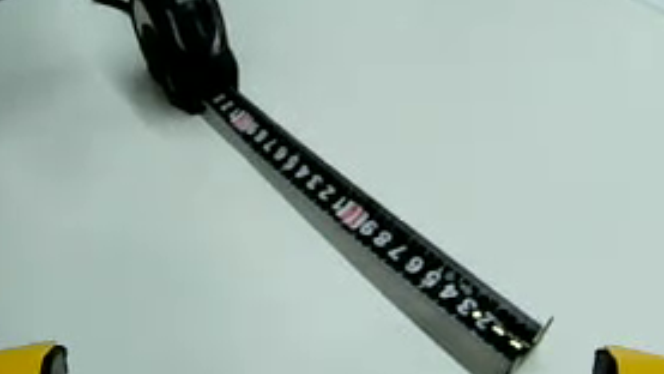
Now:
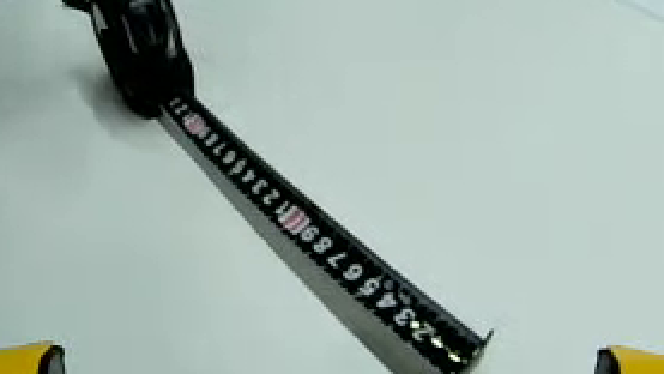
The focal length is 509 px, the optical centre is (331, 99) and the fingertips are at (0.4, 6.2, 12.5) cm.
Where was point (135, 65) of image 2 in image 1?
[179, 62]
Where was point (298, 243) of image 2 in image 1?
[358, 237]
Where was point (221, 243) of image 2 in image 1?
[268, 238]
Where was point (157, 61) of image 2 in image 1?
[202, 57]
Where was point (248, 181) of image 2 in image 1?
[302, 176]
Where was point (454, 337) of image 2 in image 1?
[514, 324]
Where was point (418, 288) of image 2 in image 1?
[478, 279]
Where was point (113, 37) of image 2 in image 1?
[158, 33]
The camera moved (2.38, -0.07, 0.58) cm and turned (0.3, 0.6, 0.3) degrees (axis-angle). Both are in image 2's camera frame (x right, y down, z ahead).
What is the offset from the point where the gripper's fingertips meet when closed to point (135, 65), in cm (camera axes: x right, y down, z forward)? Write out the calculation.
Same point in image 1: (179, 62)
Lens distortion: too large to triangulate
Depth by eye ≈ 29.8 cm
Right of the camera ≈ -12.2 cm
Down from the camera ≈ -2.1 cm
From the fingertips = (right, down, depth) - fingertips = (-12.2, -2.1, 29.8) - (0.4, 6.2, 12.5) = (-12.6, -8.3, 17.3) cm
Is that point where the fingertips would close? no
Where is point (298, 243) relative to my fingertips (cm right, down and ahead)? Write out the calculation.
Same point in image 1: (358, 237)
Lens distortion: small
Without the rotation = (358, 237) rotated by (-0.3, -0.6, -0.3) degrees = (353, 240)
Shift in x = 353 - 298 = 55 px
Pixels from centre = 353 - 331 = 22 px
Depth = (focal length * move right - pixels from centre * move ahead) / shift = (509 * 2.38 - 22 * 0.58) / 55 = (1211.42 - 12.76) / 55 = 1198.66 / 55 = 21.8 cm
Right of the camera ≈ -1.5 cm
Down from the camera ≈ 6.3 cm
From the fingertips = (right, down, depth) - fingertips = (-1.5, 6.3, 21.8) - (0.4, 6.2, 12.5) = (-1.9, 0.1, 9.3) cm
Is that point where the fingertips would close? no
